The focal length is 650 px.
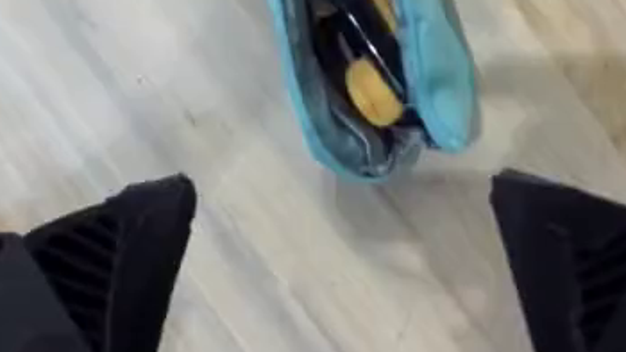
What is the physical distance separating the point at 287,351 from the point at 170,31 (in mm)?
233

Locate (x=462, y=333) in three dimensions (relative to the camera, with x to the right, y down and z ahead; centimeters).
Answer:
(9.8, 10.3, 42.9)

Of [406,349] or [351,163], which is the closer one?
[351,163]

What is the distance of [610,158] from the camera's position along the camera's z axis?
15.14 inches

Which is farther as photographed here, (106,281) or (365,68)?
(365,68)

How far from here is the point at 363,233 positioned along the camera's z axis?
0.43 metres

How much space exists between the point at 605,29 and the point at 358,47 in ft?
0.47

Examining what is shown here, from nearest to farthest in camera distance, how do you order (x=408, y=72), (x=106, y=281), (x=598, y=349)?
(x=598, y=349) → (x=106, y=281) → (x=408, y=72)

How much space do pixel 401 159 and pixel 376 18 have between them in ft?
0.27

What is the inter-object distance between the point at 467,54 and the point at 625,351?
29.3 cm

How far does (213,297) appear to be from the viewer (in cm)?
46.7

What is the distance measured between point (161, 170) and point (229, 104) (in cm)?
6.9

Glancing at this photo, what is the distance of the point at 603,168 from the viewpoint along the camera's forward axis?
1.269 feet

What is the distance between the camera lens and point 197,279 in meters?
0.47

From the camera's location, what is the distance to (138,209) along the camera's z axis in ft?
0.55

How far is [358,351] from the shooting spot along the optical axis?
44.9cm

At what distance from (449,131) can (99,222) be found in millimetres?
222

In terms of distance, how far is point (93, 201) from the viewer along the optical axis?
0.47 m

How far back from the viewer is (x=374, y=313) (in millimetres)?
441

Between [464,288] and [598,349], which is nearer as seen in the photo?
[598,349]

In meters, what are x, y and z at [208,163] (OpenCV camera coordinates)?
(-0.071, -0.009, 0.447)

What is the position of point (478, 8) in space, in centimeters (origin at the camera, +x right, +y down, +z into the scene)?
(9.9, -10.1, 38.5)

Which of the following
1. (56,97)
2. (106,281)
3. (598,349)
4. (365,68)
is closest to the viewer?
(598,349)
